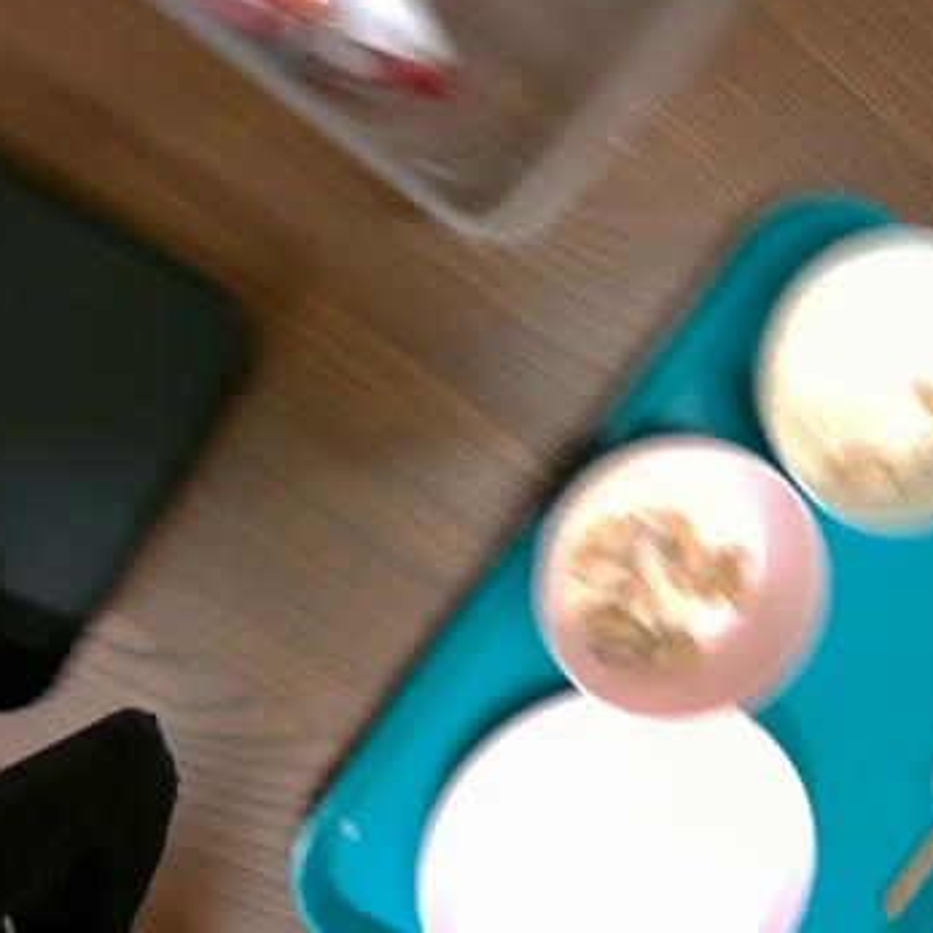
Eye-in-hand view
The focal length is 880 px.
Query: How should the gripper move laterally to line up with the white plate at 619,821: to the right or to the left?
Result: right
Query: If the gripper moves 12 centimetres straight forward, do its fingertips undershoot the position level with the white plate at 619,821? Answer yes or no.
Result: yes
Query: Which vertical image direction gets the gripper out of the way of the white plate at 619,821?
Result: up
